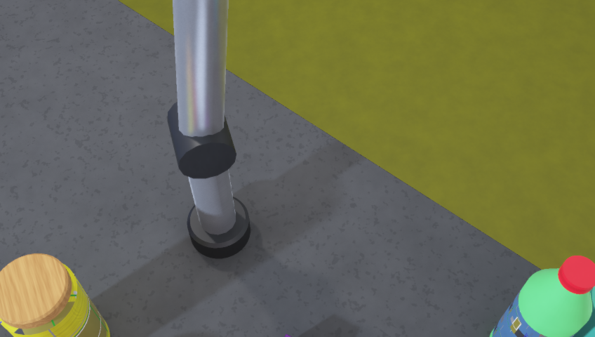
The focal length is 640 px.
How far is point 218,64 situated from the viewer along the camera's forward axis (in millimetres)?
524

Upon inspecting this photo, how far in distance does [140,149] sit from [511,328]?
1.655 feet

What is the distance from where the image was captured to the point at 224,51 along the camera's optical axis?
52.3 cm

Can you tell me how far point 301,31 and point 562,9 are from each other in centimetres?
81.9

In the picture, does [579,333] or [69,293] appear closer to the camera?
[69,293]

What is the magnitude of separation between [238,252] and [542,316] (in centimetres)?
34.5

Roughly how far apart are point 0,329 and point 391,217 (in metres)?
0.467

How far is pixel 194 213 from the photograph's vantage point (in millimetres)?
754

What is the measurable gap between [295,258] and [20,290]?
0.308 m

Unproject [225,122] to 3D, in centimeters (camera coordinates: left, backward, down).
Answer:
(6.9, -61.9, -4.4)

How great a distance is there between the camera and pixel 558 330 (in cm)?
57.3

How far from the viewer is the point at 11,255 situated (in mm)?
762

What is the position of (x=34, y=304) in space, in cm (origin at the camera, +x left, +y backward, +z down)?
(23.2, -56.6, 11.9)

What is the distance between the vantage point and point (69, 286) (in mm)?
583

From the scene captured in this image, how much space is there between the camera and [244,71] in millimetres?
1856

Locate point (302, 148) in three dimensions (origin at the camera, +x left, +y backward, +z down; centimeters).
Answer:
(-0.7, -85.1, -2.6)

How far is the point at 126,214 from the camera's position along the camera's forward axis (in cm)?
79.4

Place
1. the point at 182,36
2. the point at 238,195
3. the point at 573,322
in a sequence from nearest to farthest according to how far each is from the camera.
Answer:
the point at 182,36, the point at 573,322, the point at 238,195

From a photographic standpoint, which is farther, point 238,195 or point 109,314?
point 238,195

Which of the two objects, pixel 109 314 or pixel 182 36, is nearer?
pixel 182 36

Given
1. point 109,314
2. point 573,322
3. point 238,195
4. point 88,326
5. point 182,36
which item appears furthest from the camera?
point 238,195

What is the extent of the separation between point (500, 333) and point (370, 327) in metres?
0.138

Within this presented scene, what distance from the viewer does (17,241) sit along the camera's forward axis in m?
0.773
